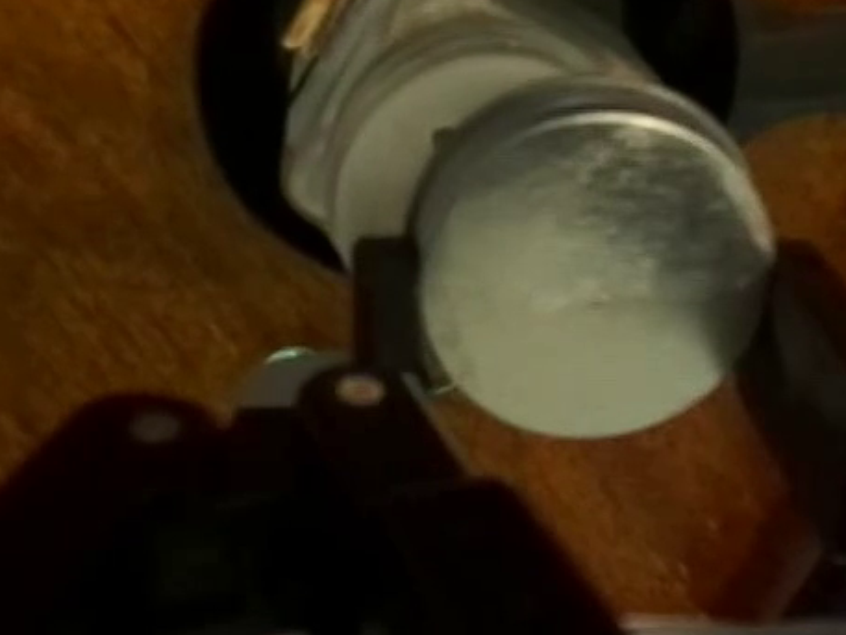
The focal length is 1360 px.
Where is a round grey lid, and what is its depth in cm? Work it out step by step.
Location: (587, 219)
Opposite edges: (579, 79), (611, 433)
Apparent size = √((611 - 579)² + (433 - 79)²) = 355 px
True size ≈ 4.3 cm
Depth = focal length × true size / apparent size = 1360 × 4.3 / 355 = 16.5 cm
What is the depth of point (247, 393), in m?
0.283
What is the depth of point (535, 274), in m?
0.162
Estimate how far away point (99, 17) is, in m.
0.266
